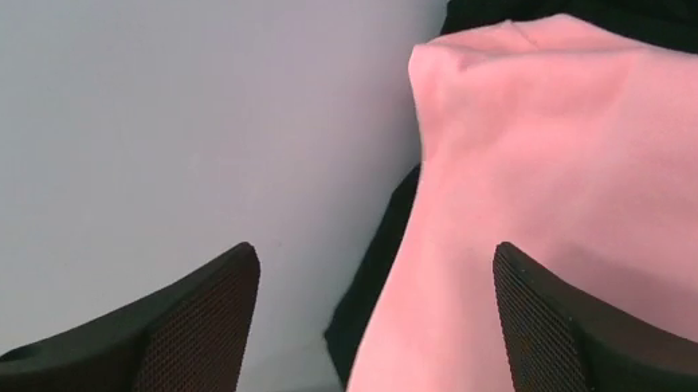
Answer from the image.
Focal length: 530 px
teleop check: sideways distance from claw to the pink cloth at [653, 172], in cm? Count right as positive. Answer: +7.3
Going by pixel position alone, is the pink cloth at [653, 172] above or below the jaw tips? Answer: above
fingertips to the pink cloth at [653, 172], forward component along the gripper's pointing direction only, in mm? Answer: 7
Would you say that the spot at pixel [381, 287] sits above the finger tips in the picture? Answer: no
